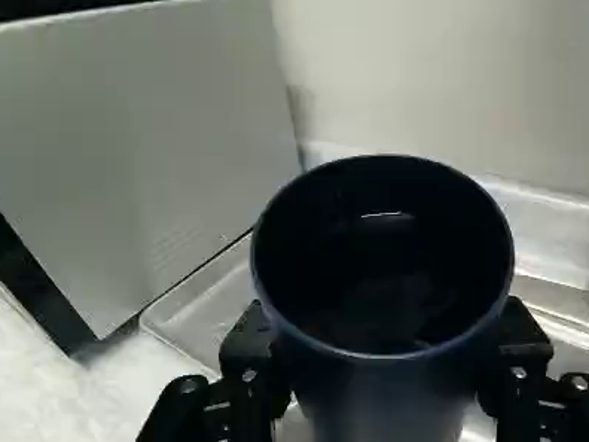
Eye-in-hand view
camera-to-dark blue cup at <384, 398> distance: 94 millimeters
the metal tray at <197, 308> observed depth: 484 millimeters
the surface at <380, 87> observed depth: 498 millimeters
the surface at <14, 161> or the surface at <426, 61> in front: the surface at <14, 161>
the surface at <27, 340> z-depth: 494 millimeters
